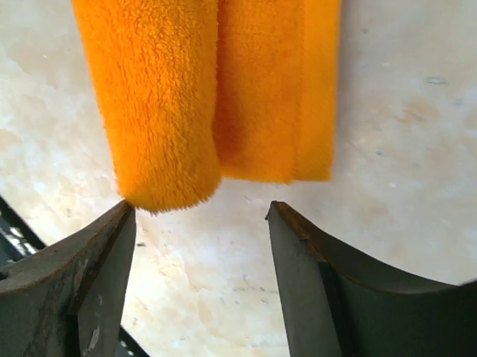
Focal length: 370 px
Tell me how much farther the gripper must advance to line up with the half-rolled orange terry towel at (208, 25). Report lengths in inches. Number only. 1.4
